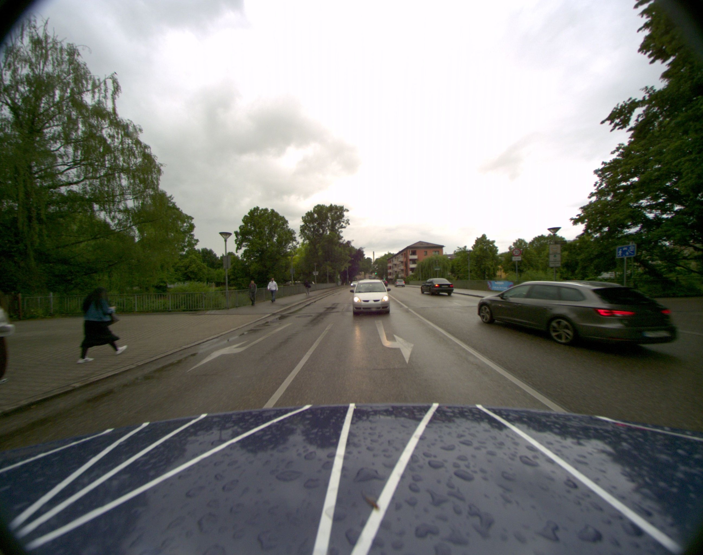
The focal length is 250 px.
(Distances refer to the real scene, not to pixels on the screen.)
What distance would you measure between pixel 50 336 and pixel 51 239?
42.8ft

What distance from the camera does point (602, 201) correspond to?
18.1 m

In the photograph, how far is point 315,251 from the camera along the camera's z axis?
63643 millimetres

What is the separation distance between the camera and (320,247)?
65.2 meters

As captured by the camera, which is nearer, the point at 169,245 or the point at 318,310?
the point at 318,310

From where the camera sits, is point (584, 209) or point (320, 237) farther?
point (320, 237)

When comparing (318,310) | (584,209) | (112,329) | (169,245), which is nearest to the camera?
(112,329)

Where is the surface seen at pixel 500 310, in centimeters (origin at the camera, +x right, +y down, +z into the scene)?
(438, 91, 734)

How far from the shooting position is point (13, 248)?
51.0 ft

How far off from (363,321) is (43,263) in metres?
22.8

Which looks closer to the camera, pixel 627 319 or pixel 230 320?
pixel 627 319

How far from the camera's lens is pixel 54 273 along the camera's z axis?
1735 cm

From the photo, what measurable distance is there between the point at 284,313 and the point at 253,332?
4636mm

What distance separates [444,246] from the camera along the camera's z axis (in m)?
78.4

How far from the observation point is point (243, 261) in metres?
58.8

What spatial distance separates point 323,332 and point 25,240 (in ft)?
72.5

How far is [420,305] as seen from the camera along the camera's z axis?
46.2 feet

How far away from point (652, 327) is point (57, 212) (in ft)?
88.1

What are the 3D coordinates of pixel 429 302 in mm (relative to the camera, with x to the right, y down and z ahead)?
(4943, 1402, 15860)

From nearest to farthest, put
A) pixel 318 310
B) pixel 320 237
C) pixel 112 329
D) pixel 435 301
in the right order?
pixel 112 329, pixel 318 310, pixel 435 301, pixel 320 237

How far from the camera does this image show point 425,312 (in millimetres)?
11520

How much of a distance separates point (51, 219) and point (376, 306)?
21791 millimetres

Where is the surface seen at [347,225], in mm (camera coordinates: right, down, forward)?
(-1453, -15160, 68012)
